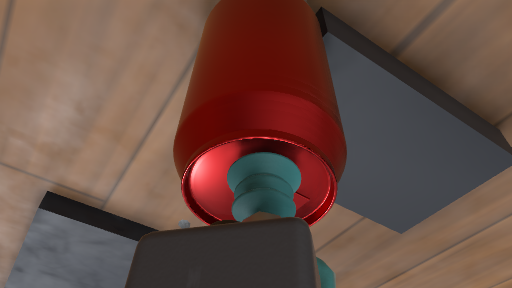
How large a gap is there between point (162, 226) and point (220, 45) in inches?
9.55

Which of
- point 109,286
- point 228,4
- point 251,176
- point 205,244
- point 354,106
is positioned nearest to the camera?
point 205,244

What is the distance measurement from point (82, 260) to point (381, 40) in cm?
32.5

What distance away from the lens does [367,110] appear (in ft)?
0.73

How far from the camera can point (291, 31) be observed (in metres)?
0.16

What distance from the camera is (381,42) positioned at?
0.23 meters

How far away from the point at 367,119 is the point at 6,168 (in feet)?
0.91

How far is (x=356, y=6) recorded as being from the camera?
0.21 meters

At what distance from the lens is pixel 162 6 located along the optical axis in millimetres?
213

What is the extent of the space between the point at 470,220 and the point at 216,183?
0.961 ft

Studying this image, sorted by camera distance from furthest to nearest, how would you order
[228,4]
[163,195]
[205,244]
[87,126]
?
[163,195]
[87,126]
[228,4]
[205,244]

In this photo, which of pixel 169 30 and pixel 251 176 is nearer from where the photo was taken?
pixel 251 176

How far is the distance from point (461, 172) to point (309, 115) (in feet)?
0.58

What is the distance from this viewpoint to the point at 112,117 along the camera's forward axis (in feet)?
0.88

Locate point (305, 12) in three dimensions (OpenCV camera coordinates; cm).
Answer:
(2.4, -6.3, 18.5)

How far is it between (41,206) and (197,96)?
0.24 metres

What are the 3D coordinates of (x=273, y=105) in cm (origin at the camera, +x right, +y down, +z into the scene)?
(0.6, -1.2, 12.3)

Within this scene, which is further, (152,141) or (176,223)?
(176,223)

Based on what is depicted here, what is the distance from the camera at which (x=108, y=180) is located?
0.31 meters

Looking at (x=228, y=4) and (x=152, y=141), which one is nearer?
(x=228, y=4)

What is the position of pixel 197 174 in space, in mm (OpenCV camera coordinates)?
(-20, 11, 133)

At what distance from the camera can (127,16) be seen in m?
0.22

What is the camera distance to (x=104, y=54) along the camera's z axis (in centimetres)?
23.5
